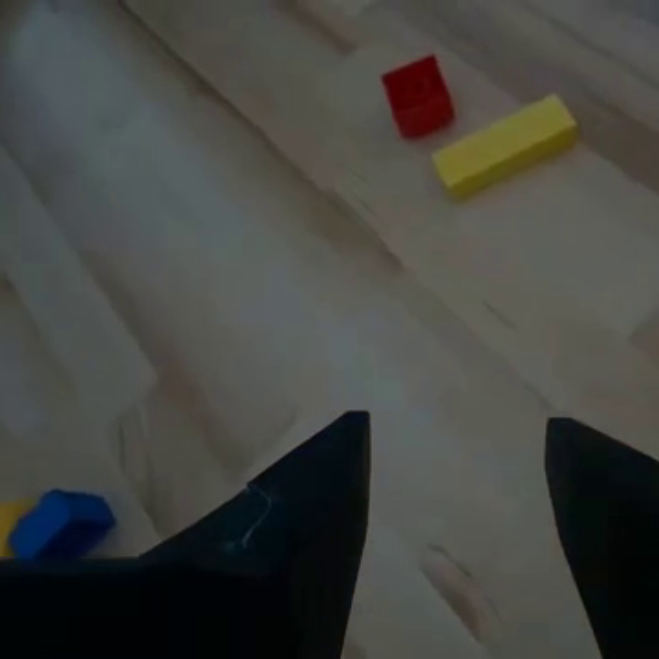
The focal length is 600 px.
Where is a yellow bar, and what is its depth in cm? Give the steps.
Position in the image: (531, 136)
Edges: (442, 178), (571, 116)
Span in pixels = √((571 − 442)² + (178 − 116)²) = 143 px
True span ≈ 7.2 cm
Distance from the camera = focal length × true span ÷ span in pixels = 600 × 7.2 ÷ 143 = 30.2 cm
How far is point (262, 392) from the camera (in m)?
0.312
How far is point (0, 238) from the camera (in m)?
0.405
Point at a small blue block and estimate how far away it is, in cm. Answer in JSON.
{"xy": [66, 524], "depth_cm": 28.4}
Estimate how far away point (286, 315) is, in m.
0.324
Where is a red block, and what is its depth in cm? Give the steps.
Position in the image: (416, 88)
Edges: (406, 66), (432, 131)
Span in pixels = √((432 − 406)² + (131 − 66)²) = 70 px
True span ≈ 3.7 cm
Distance from the camera = focal length × true span ÷ span in pixels = 600 × 3.7 ÷ 70 = 31.7 cm
